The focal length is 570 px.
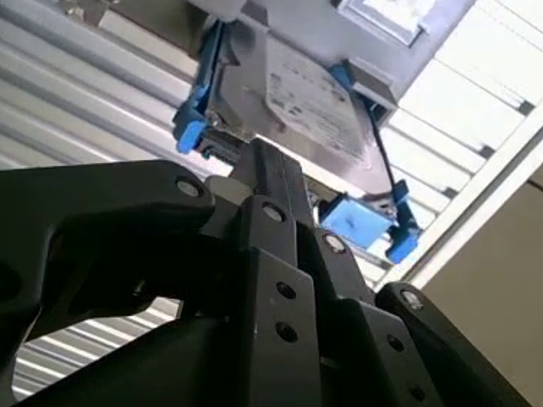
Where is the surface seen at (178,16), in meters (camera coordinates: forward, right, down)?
(0.351, -0.058, -0.117)

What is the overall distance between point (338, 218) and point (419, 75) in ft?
0.57

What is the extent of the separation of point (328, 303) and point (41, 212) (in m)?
0.05

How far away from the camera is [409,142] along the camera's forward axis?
16.07 inches

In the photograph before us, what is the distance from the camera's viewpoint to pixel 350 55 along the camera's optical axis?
363 mm

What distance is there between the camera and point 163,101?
0.39 m

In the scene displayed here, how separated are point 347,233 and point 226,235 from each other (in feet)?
0.48

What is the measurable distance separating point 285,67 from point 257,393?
26.8cm

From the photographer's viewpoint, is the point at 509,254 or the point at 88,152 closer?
the point at 88,152

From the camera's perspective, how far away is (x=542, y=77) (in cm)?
38.3

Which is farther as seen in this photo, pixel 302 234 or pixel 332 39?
pixel 332 39

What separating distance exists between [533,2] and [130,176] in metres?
0.34

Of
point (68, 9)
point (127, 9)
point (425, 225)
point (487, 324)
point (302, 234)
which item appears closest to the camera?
point (302, 234)

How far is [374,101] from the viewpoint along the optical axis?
347mm

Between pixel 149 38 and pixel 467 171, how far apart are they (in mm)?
244

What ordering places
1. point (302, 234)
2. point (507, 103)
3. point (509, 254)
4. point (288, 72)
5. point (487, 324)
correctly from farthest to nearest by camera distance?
point (487, 324)
point (509, 254)
point (507, 103)
point (288, 72)
point (302, 234)

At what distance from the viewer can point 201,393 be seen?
0.07 m

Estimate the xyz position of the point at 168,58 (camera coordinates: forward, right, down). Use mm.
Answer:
(369, -68, -95)

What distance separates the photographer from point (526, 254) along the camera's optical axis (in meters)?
1.52

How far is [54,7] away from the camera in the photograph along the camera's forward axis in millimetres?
350

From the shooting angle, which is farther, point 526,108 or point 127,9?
point 526,108

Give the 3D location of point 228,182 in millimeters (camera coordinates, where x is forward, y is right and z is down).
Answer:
(135, -10, -5)

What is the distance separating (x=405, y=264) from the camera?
18.41 inches
